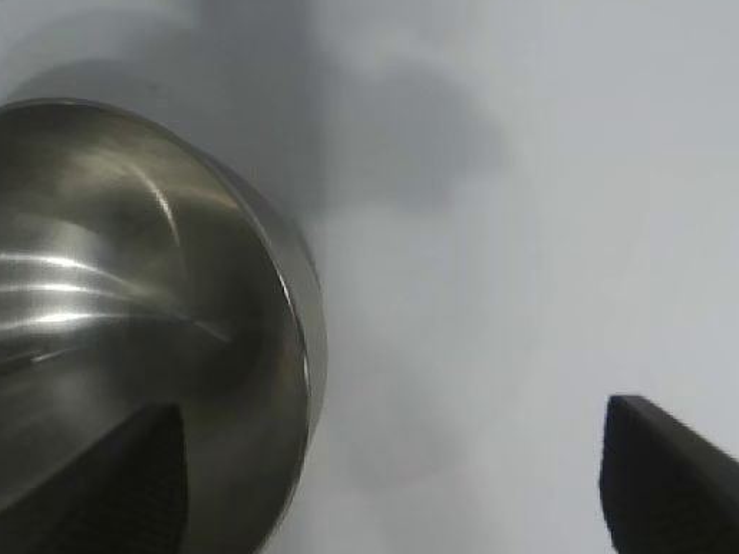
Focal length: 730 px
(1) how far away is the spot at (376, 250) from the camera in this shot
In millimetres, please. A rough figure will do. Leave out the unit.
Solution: 332
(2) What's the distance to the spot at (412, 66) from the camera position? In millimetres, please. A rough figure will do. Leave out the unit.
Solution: 319
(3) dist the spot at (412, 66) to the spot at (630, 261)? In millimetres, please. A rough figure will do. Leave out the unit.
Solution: 124
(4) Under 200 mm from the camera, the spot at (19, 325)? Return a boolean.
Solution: False
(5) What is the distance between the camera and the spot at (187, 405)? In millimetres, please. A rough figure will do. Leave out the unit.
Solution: 361
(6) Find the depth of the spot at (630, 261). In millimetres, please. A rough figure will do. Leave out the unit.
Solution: 303
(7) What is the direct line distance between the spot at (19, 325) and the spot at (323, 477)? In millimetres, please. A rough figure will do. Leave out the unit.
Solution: 159
